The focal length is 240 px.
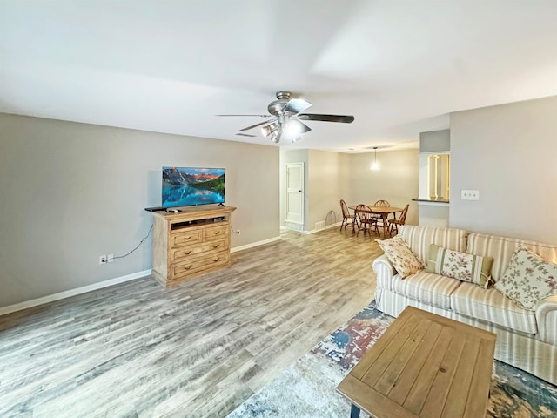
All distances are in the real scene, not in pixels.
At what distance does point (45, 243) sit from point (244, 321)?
9.01ft

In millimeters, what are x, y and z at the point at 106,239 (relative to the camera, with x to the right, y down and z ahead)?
(-2516, 452, 3494)

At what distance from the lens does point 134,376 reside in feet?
6.15

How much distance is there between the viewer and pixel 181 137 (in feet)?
13.6

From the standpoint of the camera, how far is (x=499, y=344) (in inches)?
77.4

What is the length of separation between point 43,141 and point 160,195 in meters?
1.51

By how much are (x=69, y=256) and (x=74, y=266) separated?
149 mm

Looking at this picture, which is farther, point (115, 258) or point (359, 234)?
point (359, 234)

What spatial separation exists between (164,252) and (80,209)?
1.22m

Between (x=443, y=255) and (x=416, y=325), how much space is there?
3.90ft

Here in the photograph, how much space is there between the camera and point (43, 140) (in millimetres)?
2965

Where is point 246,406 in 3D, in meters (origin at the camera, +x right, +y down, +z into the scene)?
(-0.21, 1.33, 1.61)

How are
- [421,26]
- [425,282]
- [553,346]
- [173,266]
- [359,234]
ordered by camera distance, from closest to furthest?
[421,26]
[553,346]
[425,282]
[173,266]
[359,234]

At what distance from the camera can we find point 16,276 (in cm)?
286

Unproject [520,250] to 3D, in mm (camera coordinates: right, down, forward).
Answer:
(2281, 390, 2254)

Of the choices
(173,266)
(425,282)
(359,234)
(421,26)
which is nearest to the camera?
(421,26)

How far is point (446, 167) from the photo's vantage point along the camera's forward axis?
4.84 meters

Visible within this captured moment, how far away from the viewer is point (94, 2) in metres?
1.10

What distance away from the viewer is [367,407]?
1.16m

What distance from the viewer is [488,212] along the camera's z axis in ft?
9.34

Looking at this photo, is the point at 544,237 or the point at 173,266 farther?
the point at 173,266

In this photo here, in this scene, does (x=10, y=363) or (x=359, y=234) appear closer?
(x=10, y=363)

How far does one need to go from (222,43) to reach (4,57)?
145 cm
